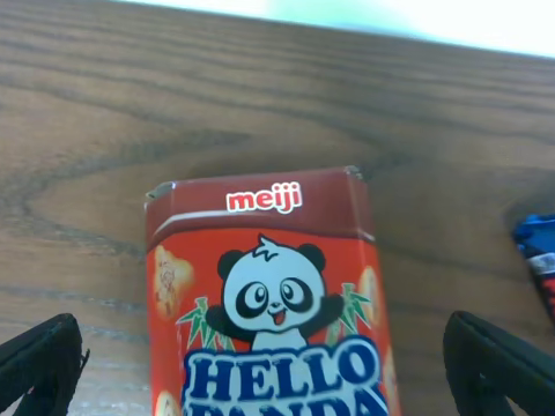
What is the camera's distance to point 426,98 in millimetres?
185

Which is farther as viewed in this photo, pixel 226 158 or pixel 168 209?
pixel 226 158

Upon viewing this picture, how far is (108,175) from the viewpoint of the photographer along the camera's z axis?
155 millimetres

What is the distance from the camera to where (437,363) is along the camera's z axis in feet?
0.502

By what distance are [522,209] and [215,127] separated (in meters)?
0.144

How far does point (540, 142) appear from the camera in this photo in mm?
187

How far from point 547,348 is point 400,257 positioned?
7.0 centimetres

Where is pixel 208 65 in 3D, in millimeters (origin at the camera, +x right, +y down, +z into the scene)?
(-33, -67, 175)

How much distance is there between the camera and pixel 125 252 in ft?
0.486

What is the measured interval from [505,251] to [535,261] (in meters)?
0.013

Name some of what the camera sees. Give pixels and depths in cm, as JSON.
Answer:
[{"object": "red Hello Panda box", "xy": [266, 302], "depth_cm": 10.9}]

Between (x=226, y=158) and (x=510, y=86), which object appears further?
(x=510, y=86)

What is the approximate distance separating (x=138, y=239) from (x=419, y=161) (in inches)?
5.08

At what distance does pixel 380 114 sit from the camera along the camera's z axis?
0.589ft

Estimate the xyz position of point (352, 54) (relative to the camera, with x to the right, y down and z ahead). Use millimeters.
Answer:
(37, -76, 186)

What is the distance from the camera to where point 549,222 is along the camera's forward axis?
0.517 feet

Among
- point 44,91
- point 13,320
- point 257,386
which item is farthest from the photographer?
point 44,91

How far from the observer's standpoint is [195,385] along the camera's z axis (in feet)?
0.336
